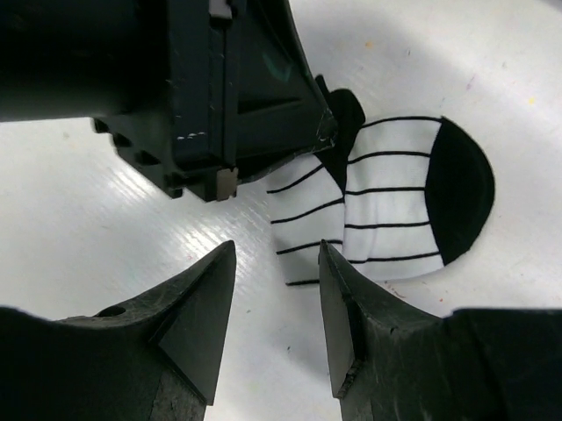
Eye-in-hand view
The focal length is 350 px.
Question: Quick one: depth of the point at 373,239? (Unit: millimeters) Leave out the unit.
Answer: 183

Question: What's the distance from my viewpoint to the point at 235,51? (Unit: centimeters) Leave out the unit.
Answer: 9.5

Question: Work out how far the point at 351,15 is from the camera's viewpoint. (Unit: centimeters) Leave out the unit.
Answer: 19.0

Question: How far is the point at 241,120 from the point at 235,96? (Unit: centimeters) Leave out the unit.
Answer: 2.4

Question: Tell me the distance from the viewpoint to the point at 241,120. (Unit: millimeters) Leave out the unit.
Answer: 125

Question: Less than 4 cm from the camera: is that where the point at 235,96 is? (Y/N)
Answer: N

